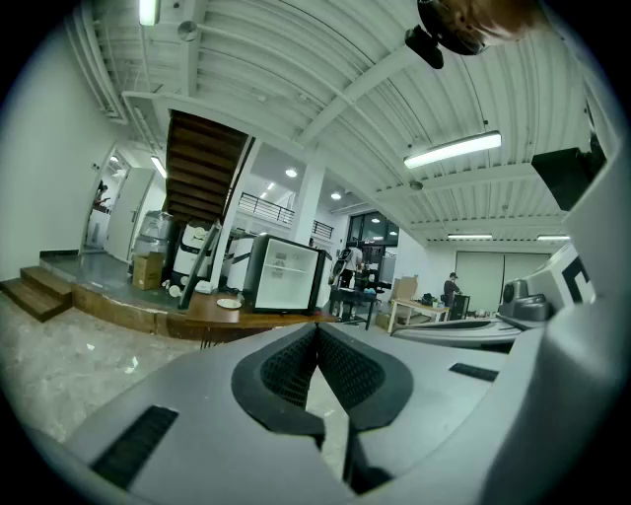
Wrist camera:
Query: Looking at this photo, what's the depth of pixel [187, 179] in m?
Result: 2.94m
